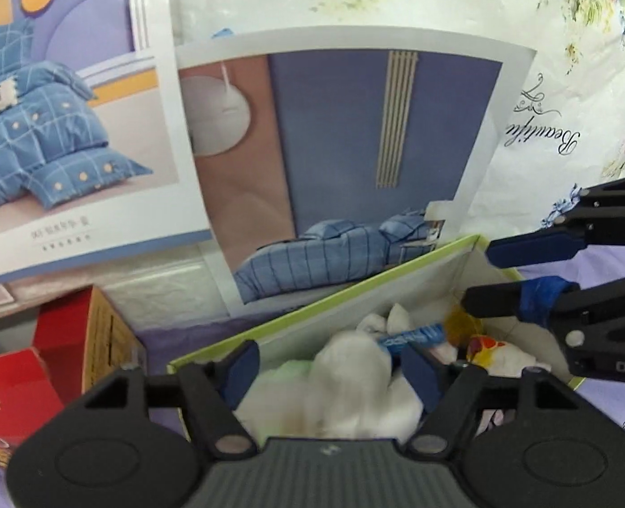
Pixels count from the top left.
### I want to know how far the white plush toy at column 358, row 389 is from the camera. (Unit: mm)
205

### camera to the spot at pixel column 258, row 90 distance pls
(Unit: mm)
152

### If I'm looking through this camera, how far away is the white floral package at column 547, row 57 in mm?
166

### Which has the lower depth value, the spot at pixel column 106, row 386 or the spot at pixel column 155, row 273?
spot at pixel column 106, row 386

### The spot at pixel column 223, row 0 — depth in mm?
126

